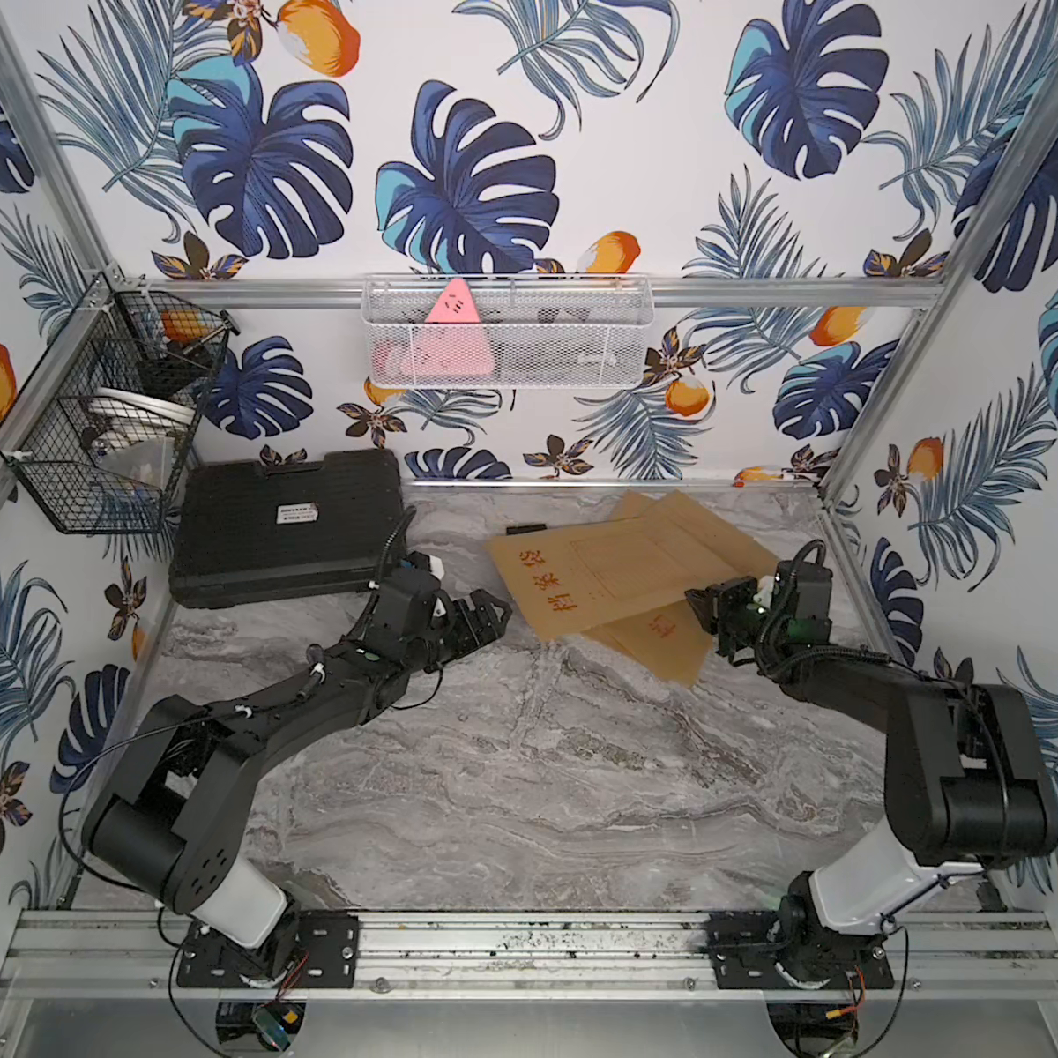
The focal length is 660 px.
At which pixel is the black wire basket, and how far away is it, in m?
(88, 438), 0.858 m
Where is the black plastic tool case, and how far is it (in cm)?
(241, 525), 114.5 cm
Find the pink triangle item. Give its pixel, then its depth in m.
(453, 342), 0.907 m
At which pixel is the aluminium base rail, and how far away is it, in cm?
(407, 957), 77.0 cm
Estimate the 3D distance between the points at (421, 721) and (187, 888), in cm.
51.0
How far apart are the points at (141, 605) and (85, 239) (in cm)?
54.2
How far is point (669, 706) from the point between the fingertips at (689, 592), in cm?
17.0
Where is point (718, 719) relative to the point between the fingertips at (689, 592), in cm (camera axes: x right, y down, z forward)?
3.6, 18.3, -2.1
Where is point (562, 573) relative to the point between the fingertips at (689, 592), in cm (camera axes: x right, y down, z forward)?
-17.9, -2.6, 5.4
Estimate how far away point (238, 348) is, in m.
1.05
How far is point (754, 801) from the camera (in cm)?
87.3
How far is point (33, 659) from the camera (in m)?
0.81
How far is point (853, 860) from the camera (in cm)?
60.2
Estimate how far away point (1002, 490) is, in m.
0.85
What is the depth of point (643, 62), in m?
0.75
